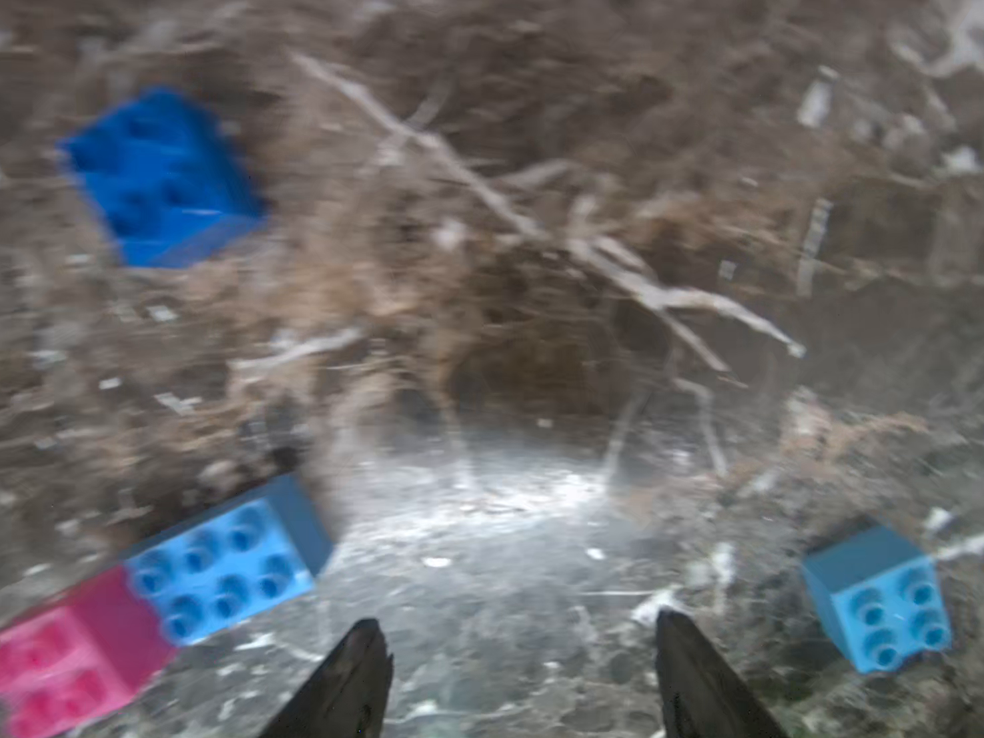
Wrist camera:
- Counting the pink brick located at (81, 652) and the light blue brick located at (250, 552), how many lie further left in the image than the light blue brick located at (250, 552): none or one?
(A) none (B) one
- (B) one
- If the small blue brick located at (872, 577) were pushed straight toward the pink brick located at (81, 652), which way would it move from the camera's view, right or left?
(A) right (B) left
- (B) left
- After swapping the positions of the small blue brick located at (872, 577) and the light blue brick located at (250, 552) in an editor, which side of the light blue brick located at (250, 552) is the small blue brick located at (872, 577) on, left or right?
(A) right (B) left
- (B) left
